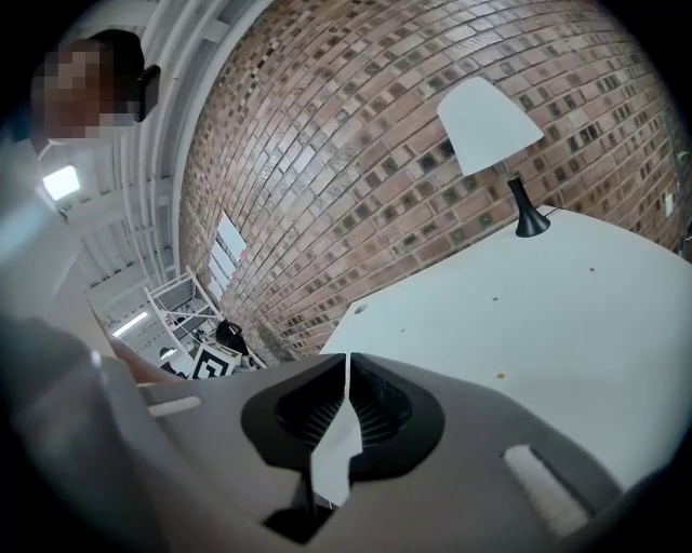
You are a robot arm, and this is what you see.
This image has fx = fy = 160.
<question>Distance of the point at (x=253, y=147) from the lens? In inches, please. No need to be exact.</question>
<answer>23 in</answer>
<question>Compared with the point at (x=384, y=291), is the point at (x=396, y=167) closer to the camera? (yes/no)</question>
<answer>Yes</answer>
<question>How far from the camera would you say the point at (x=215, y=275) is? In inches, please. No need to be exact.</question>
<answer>52 in</answer>
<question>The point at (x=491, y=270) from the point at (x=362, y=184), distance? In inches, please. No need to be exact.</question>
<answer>18 in</answer>
